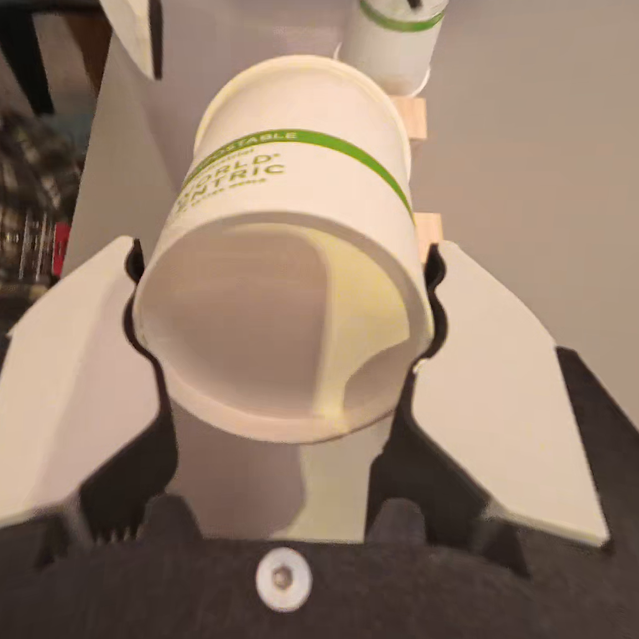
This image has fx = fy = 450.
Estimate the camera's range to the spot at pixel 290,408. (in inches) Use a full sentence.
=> From the viewpoint of this photo, the spot at pixel 290,408 is 4.1 inches away.
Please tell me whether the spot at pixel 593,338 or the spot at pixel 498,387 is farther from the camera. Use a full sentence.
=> When the spot at pixel 593,338 and the spot at pixel 498,387 are compared by camera distance, the farther is the spot at pixel 593,338.
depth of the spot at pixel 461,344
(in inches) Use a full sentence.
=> The camera is separated from the spot at pixel 461,344 by 3.6 inches.
